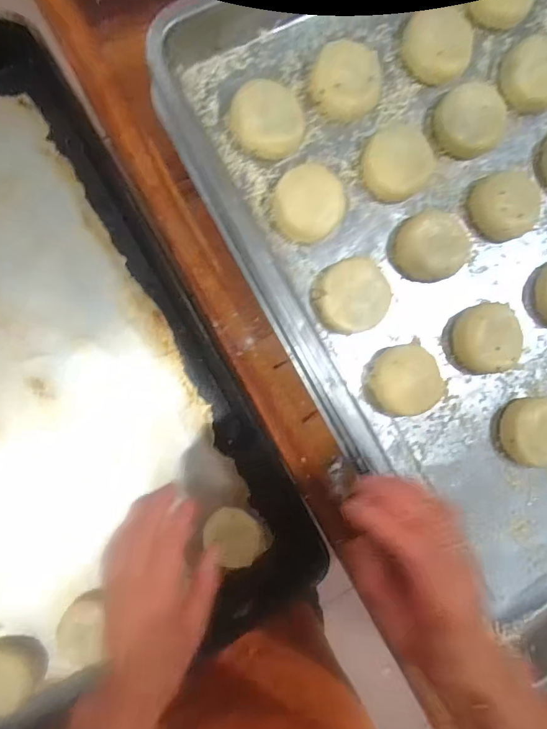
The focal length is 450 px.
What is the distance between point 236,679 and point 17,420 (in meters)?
0.405

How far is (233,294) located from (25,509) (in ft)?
0.996

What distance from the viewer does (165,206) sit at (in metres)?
0.409

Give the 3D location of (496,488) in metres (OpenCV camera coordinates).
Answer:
(0.199, 0.110, 0.405)

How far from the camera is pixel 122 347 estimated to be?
1.519 feet

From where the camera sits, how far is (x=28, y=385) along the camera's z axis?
450 mm

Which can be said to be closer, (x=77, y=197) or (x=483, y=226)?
(x=483, y=226)

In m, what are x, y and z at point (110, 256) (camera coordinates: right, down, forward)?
(-0.166, -0.109, 0.460)

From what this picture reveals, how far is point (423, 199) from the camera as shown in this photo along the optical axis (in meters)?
0.400

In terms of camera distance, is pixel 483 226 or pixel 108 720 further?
pixel 483 226

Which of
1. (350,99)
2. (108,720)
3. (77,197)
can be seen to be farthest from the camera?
(77,197)

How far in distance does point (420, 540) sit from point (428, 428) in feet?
0.496

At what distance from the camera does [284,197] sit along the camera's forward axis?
14.16 inches

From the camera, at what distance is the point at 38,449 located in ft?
1.485

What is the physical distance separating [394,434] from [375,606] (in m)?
0.147

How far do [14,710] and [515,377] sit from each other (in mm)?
568

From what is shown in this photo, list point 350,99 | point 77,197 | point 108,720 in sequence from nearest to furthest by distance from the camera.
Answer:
1. point 108,720
2. point 350,99
3. point 77,197

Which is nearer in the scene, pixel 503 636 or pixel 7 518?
pixel 503 636

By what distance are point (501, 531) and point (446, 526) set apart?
6.96 inches

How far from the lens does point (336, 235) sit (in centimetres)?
38.8

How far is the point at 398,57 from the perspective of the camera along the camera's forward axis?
0.399 meters

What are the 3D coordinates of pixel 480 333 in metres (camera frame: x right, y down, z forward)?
(0.176, -0.027, 0.385)

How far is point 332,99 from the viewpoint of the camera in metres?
0.375
